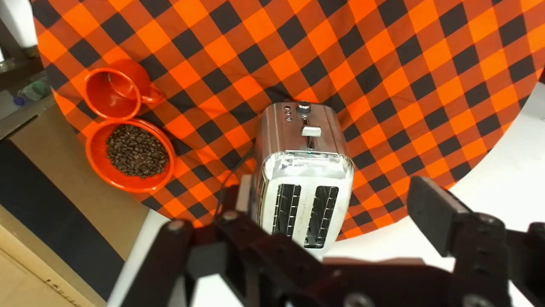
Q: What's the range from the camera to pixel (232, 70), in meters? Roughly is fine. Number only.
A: 0.58
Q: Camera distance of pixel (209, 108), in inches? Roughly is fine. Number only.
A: 25
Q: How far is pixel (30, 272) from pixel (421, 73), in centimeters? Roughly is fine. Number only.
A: 107
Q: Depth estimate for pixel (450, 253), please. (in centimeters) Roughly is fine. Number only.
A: 13
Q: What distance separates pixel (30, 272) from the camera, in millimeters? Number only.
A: 839
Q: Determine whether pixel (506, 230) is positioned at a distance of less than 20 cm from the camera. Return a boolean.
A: true
